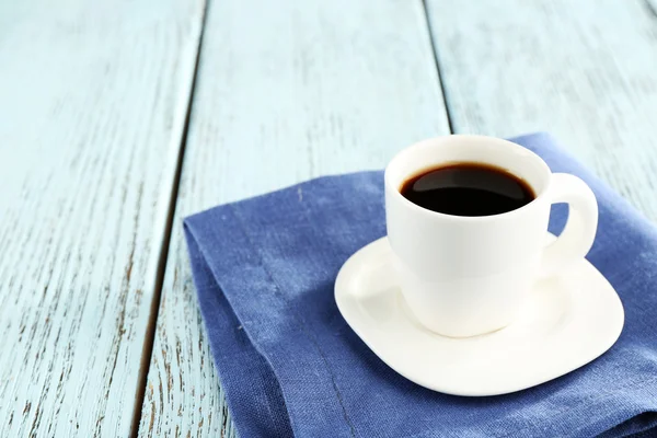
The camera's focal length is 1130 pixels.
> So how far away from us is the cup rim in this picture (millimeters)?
About 425 millimeters.
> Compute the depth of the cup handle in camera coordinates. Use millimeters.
About 465 millimeters.
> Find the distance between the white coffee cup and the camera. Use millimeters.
About 431 millimeters.
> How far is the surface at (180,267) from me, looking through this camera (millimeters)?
About 552 millimeters.
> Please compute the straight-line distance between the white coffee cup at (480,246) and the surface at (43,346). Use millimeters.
About 205 millimeters.
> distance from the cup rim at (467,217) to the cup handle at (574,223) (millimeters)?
About 63 millimeters.
